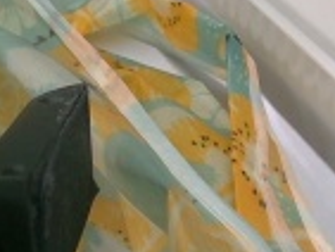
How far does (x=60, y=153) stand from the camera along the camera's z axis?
8.1 centimetres

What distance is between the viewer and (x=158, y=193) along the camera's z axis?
14.6 centimetres

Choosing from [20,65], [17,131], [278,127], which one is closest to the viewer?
[17,131]

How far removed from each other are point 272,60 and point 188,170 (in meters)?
0.09

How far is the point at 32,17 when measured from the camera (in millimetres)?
194

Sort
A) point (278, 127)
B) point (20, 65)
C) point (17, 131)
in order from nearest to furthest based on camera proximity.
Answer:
point (17, 131) < point (20, 65) < point (278, 127)

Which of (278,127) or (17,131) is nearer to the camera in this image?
(17,131)

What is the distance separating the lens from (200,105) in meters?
0.19

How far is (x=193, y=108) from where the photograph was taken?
0.617ft

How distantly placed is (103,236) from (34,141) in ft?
0.41

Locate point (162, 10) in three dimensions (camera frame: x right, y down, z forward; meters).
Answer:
(-0.002, -0.048, 0.214)

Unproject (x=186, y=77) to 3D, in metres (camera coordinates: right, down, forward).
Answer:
(0.008, -0.019, 0.202)

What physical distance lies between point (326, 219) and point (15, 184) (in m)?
0.14

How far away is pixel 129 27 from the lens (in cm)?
23.4

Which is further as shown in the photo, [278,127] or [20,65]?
[278,127]

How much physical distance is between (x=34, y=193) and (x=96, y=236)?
0.430 feet

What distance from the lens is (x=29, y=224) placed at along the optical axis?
0.232 feet

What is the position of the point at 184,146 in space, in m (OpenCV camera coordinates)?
(0.005, 0.006, 0.162)

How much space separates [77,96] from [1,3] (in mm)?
123

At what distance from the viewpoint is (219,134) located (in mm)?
172

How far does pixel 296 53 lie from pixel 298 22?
49 mm

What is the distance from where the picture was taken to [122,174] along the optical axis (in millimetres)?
155
